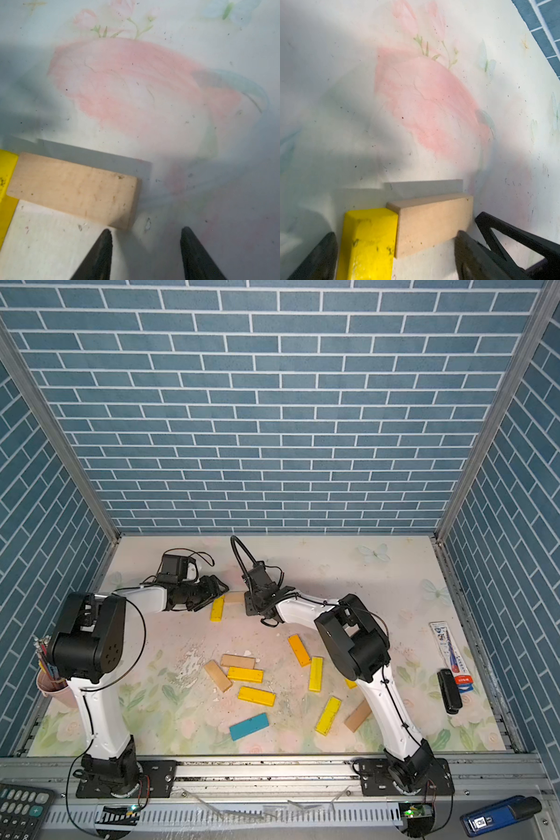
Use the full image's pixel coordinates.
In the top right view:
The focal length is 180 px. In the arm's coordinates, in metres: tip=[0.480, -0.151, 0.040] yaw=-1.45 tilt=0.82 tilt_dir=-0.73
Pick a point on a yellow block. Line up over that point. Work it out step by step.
Yellow block: at (368, 244)
Where the gripper would land: (384, 226)
Error right in the image ~ -0.011 m
Error up in the image ~ -0.006 m
Image right, in the arm's axes = (cos(yaw), sin(yaw)) = (cos(-1.45), sin(-1.45)) = (0.121, -0.993)
Image up, in the arm's axes = (-sin(yaw), cos(yaw)) = (0.993, 0.121)
Move = error right * image right + error up * image up = -0.011 * (0.121, -0.993) + (-0.006) * (0.993, 0.121) = (-0.007, 0.010) m
Target = tip + move = (0.480, -0.151) + (-0.007, 0.010) = (0.473, -0.141) m
Length of the move = sqrt((-0.007)**2 + 0.010**2) = 0.012 m
Lined up to begin with (within 0.02 m)? 0.012 < 0.02, so yes
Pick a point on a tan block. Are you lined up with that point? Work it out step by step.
Tan block: at (433, 221)
Where the gripper would land: (384, 226)
Error right in the image ~ 0.042 m
Error up in the image ~ -0.008 m, after correcting for the viewing angle (in raw pixels, the point is above the landing spot)
Image right, in the arm's axes = (cos(yaw), sin(yaw)) = (cos(-1.45), sin(-1.45)) = (0.121, -0.993)
Image up, in the arm's axes = (-sin(yaw), cos(yaw)) = (0.993, 0.121)
Move = error right * image right + error up * image up = 0.042 * (0.121, -0.993) + (-0.008) * (0.993, 0.121) = (-0.003, -0.043) m
Target = tip + move = (0.480, -0.151) + (-0.003, -0.043) = (0.477, -0.194) m
Length of the move = sqrt((-0.003)**2 + (-0.043)**2) = 0.043 m
Lined up (within 0.02 m)? 0.043 >= 0.02, so no
